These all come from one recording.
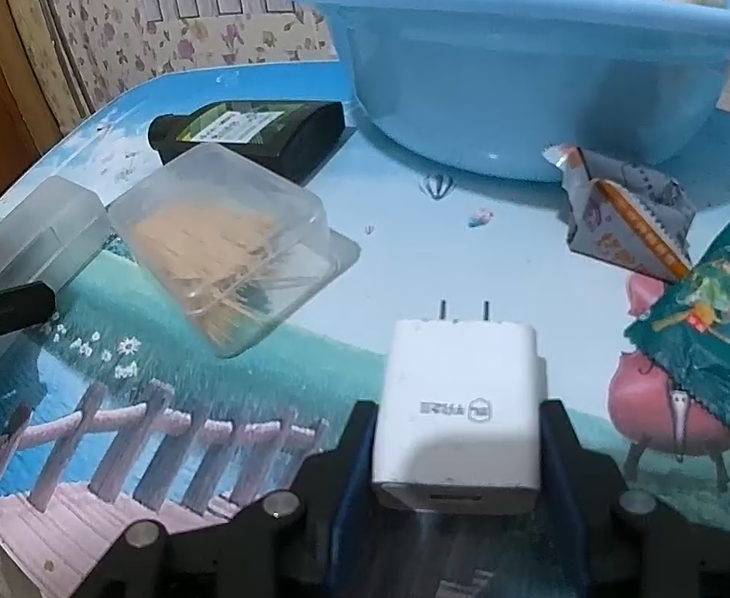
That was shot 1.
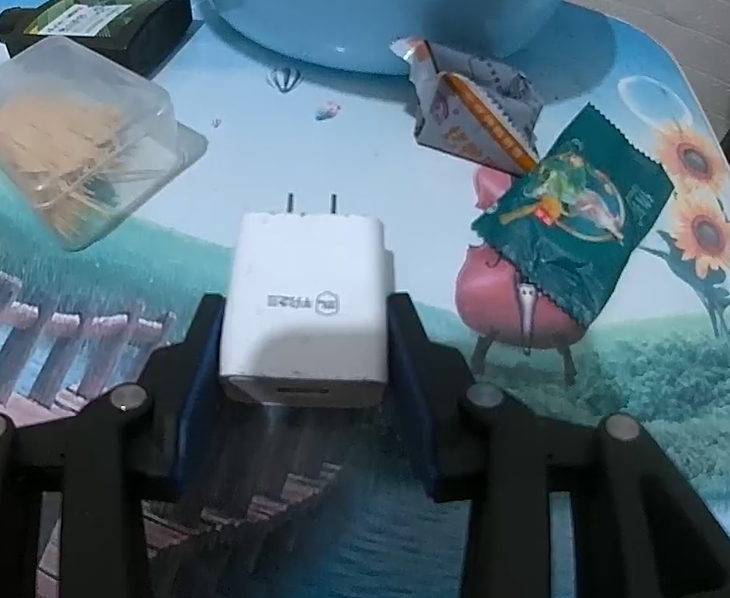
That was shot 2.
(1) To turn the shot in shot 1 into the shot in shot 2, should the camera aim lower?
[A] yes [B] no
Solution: A
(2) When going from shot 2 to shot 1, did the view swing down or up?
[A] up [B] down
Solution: A
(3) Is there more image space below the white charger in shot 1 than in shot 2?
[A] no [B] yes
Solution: A
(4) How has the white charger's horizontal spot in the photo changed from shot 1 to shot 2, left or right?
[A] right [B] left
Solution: B
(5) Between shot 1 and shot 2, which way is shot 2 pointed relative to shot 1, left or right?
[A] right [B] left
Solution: A
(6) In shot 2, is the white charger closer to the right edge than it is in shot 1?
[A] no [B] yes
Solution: A
